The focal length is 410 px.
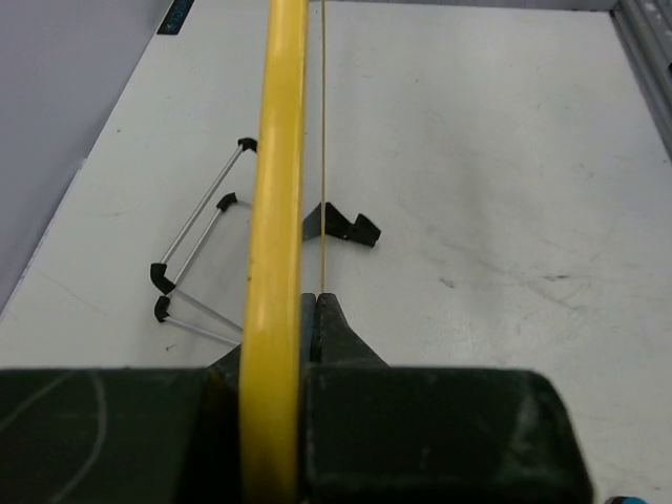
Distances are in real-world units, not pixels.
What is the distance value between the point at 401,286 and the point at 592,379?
187mm

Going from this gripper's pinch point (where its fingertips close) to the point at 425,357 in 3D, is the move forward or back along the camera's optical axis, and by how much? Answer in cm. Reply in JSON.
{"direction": "forward", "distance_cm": 22.4}

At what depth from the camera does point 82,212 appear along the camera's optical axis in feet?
1.501

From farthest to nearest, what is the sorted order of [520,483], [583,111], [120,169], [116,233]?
[583,111]
[120,169]
[116,233]
[520,483]

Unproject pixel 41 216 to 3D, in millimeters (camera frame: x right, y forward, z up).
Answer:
(-314, 447, 43)

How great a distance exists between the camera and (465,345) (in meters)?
0.379

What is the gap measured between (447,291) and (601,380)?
152mm

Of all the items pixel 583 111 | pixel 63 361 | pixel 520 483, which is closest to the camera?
pixel 520 483

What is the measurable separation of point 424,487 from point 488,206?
46.8cm

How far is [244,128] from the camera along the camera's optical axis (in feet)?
1.706

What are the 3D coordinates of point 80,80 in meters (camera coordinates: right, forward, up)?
(-0.296, 0.487, 0.210)

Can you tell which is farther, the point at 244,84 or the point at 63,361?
the point at 244,84

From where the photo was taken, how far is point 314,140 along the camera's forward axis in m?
0.510

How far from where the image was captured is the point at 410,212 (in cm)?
45.4

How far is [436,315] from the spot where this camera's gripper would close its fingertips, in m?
0.271

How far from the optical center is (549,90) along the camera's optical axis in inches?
21.84

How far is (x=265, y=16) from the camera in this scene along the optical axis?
2.116 ft

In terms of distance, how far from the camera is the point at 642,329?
1.264 ft

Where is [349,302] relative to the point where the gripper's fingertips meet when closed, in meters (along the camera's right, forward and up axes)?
(0.026, 0.251, -0.029)

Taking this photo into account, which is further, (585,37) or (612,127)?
(585,37)

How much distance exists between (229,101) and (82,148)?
19.1 cm

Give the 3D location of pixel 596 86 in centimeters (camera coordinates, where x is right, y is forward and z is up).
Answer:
(36.9, 55.9, 23.3)

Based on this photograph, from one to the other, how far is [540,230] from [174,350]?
39.2cm

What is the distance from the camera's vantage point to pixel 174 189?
1.548 feet

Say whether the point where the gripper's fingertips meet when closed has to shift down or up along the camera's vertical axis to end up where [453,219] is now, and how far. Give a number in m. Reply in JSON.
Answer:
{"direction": "up", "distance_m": 0.056}

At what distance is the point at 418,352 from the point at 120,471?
0.367 metres

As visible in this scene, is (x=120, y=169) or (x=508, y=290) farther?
(x=120, y=169)
